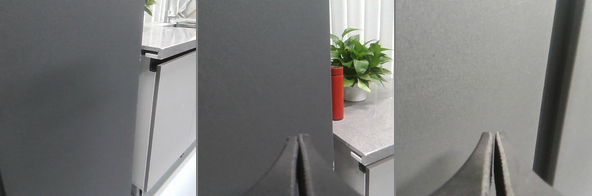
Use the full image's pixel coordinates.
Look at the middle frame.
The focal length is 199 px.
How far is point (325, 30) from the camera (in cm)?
45.0
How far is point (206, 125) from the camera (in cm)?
39.4
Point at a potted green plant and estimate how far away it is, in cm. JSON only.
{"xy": [356, 69], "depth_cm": 87.1}
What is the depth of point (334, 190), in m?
0.064
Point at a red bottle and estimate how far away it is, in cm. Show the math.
Position in the image: (337, 93)
Edge pixels: (337, 67), (337, 120)
Span in pixels = 120 - 67 = 53 px
Physical span: about 21.9 cm
Depth = focal length * physical span / span in pixels = 199 * 21.9 / 53 = 82.2 cm
